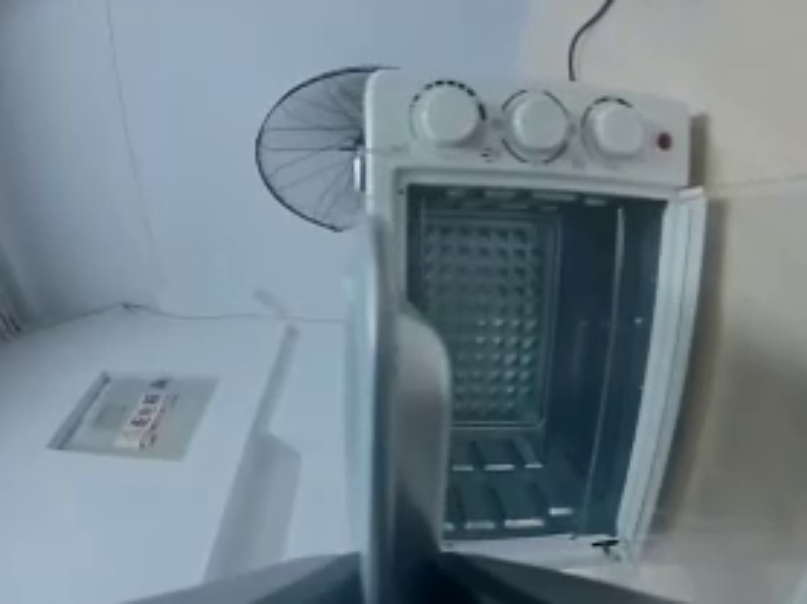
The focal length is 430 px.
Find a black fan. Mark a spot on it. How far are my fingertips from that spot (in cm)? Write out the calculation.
Where the fingertips would meet: at (369, 538), depth: about 10.7 cm
Black fan: at (309, 143), depth: about 136.0 cm
Forward = object depth - fingertip depth = 136.0 - 10.7 = 125.3 cm
Right of the fingertips: about -28.2 cm
Down from the fingertips: about -68.1 cm
Straight-line distance = sqrt(forward^2 + right^2 + down^2) = sqrt(125.3^2 + (-28.2)^2 + (-68.1)^2) = 145.4 cm
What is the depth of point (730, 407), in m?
0.28
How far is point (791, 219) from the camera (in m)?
0.22
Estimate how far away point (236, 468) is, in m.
1.32
